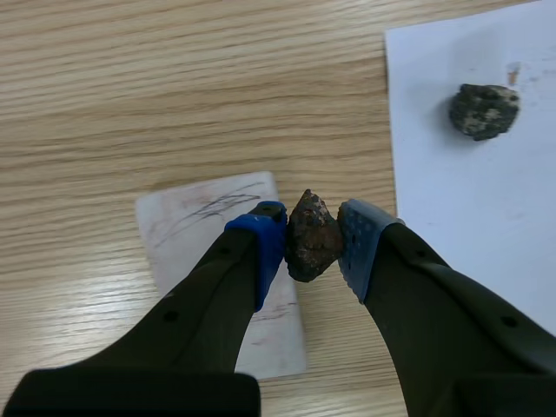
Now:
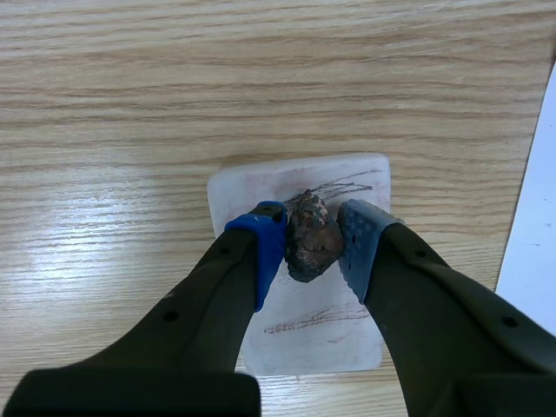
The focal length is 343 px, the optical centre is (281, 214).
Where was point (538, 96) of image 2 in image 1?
[386, 118]
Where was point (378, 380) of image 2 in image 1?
[318, 393]
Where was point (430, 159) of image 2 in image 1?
[314, 174]
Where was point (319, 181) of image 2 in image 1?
[217, 194]
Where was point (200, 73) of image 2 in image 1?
[128, 122]
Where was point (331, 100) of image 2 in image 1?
[227, 134]
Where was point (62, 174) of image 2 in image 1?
[29, 207]
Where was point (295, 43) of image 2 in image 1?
[194, 94]
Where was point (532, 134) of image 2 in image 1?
[390, 147]
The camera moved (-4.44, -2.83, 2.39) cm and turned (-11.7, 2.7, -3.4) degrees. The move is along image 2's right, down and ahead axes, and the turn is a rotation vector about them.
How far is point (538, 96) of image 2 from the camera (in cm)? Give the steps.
Match in image 1: (386, 118)
Lens distortion: small
Corrected for the turn = (386, 118) rotated by (11.7, -2.7, 3.4) degrees = (384, 45)
Disparity in x = 384 − 538 = -154 px
Pixels from centre = 384 − 281 = 103 px
Depth = (focal length × move right − pixels from centre × move ahead) ÷ disparity = (343 × (-4.44) − 103 × 2.39) ÷ (-154) = (-1522.92 − 246.17) ÷ (-154) = -1769.09 ÷ (-154) = 11.5 cm
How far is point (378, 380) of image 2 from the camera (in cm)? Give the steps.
Match in image 1: (318, 393)
Lens distortion: small
Corrected for the turn = (318, 393) rotated by (11.7, -2.7, 3.4) degrees = (292, 312)
Disparity in x = 292 − 378 = -86 px
Pixels from centre = 292 − 281 = 11 px
Depth = (focal length × move right − pixels from centre × move ahead) ÷ disparity = (343 × (-4.44) − 11 × 2.39) ÷ (-86) = (-1522.92 − 26.29) ÷ (-86) = -1549.21 ÷ (-86) = 18.0 cm
